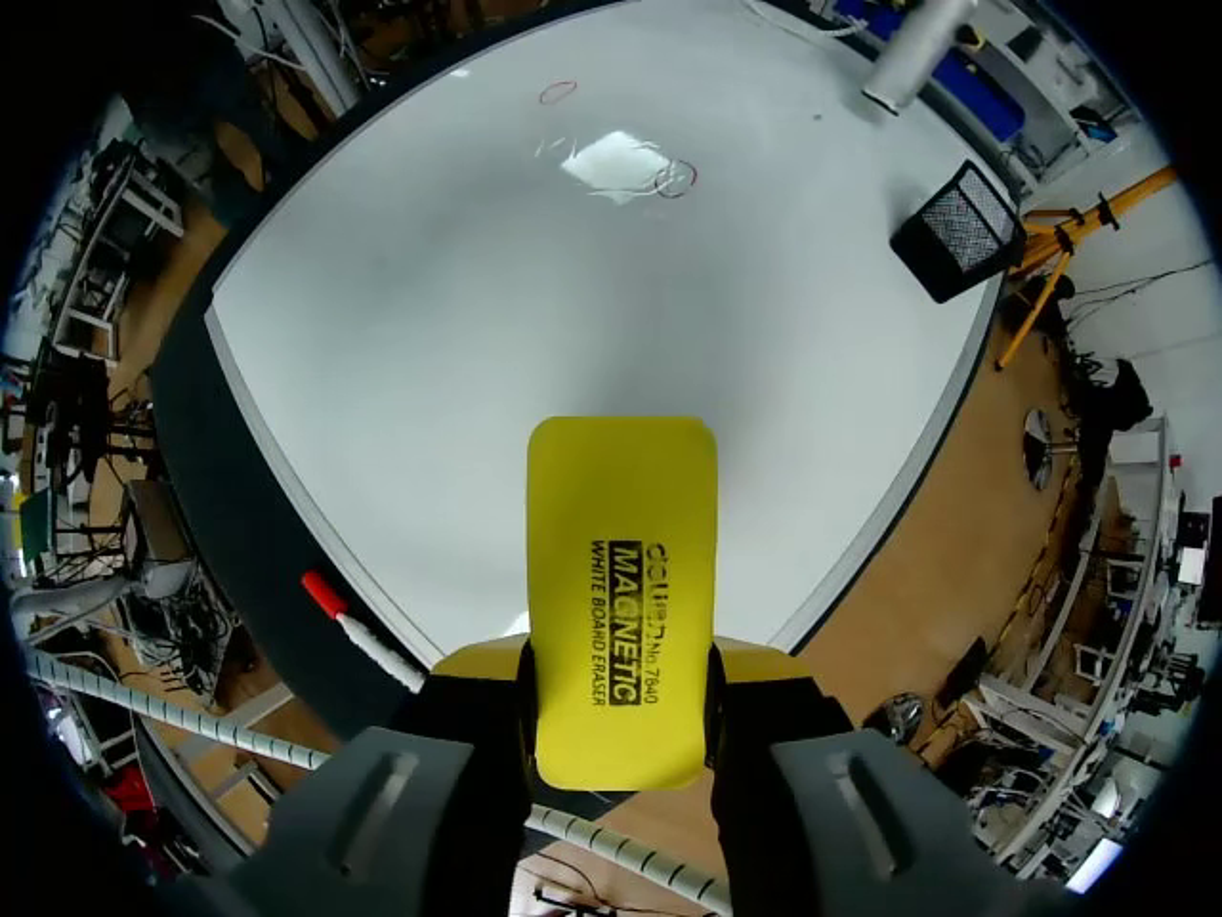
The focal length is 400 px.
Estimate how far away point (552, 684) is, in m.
0.088
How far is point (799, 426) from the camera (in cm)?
23.2
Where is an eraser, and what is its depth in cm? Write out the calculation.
Pixel: (623, 593)
Endpoints: (527, 603), (715, 603)
Span in pixels = 715 − 527 = 188 px
Actual span ≈ 4.6 cm
Distance from the camera = focal length × actual span / span in pixels = 400 × 4.6 / 188 = 9.8 cm
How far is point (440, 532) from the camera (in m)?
0.220
